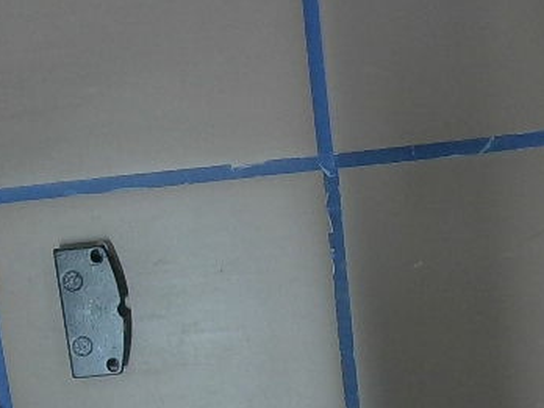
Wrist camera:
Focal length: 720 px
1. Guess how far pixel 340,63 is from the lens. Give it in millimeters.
It's about 468 mm away.
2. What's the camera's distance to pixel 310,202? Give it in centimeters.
47.6 cm.
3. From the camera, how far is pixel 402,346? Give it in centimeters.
That's 48.1 cm.
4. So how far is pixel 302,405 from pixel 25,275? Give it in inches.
About 8.1 in, straight-line.
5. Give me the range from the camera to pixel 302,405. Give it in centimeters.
48.8 cm, roughly.
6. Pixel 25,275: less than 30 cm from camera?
Nope.
